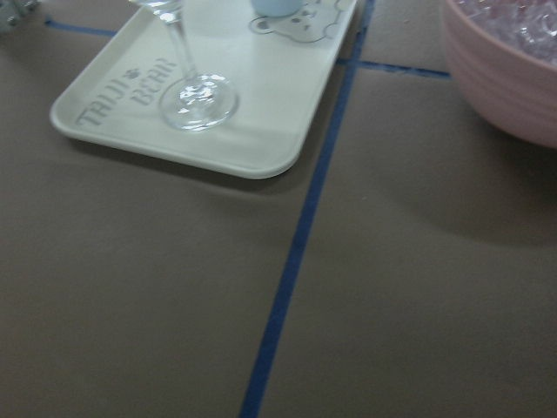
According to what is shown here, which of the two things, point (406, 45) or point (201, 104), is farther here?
point (406, 45)

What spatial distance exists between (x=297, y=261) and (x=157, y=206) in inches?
4.53

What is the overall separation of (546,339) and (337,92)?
24.4 centimetres

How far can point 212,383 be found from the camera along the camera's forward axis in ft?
0.760

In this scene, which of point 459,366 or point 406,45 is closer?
point 459,366

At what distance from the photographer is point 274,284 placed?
10.35 inches

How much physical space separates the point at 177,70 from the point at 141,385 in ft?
0.934

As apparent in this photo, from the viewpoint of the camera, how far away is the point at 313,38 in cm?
40.9

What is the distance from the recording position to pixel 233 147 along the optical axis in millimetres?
330

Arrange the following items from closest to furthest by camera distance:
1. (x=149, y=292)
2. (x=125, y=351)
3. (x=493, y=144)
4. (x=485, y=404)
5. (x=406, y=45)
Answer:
1. (x=485, y=404)
2. (x=125, y=351)
3. (x=149, y=292)
4. (x=493, y=144)
5. (x=406, y=45)

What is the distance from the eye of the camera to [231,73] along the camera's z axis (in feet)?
1.260

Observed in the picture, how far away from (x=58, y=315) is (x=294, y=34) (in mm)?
333

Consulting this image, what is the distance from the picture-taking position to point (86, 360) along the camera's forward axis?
0.800 ft

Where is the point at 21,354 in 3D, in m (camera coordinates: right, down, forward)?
(-0.159, 0.088, 0.248)

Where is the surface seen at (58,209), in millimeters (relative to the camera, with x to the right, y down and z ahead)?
(-168, -1, 309)

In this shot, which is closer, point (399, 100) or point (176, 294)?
point (176, 294)

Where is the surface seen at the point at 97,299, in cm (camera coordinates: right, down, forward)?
(-11.9, 5.8, 26.6)

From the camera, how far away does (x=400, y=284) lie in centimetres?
25.7

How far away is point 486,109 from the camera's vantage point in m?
0.284

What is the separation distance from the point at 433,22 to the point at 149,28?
0.977 ft

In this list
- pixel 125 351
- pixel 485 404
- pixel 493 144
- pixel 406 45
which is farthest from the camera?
pixel 406 45

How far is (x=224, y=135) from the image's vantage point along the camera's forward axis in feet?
1.114

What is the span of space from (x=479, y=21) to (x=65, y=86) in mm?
369
